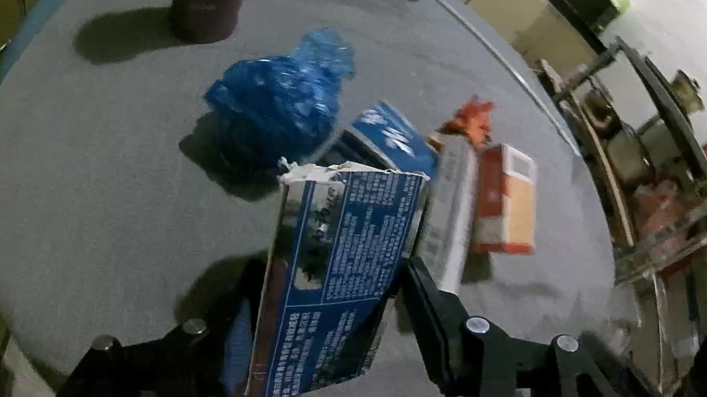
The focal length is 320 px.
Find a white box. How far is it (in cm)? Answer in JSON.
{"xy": [452, 211], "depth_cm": 18.8}
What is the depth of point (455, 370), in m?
0.06
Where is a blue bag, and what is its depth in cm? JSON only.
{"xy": [276, 108], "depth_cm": 15.5}
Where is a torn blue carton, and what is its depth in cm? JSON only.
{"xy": [338, 274], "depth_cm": 9.2}
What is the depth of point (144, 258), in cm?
14.4
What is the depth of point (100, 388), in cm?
4.7
